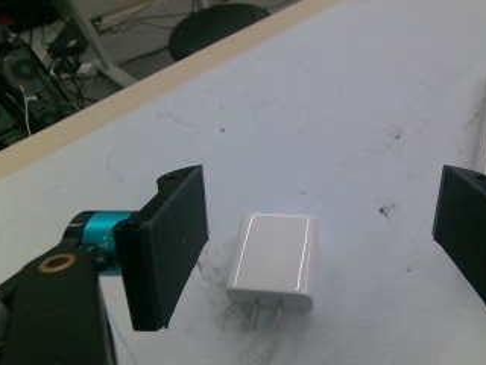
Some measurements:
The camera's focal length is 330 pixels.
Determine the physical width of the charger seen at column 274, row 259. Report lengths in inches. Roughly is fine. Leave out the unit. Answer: 2
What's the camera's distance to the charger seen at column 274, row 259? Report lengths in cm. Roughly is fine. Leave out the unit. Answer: 18
